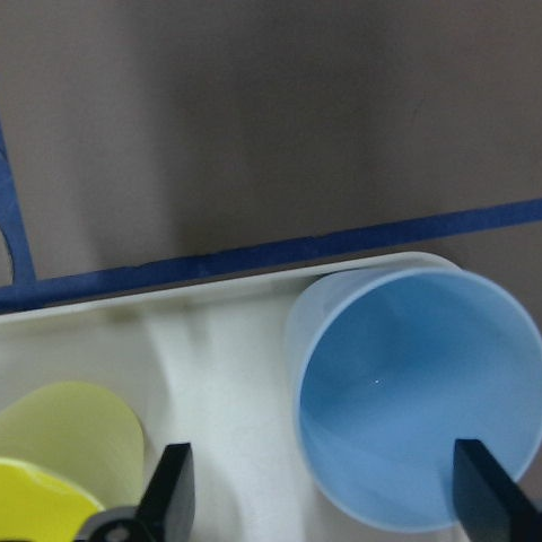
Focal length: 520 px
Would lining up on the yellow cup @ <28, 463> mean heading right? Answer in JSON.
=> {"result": false}
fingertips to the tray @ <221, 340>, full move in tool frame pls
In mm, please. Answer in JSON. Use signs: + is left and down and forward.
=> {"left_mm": 38, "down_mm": -22, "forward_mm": 63}
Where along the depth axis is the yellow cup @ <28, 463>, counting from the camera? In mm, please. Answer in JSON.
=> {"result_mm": 138}
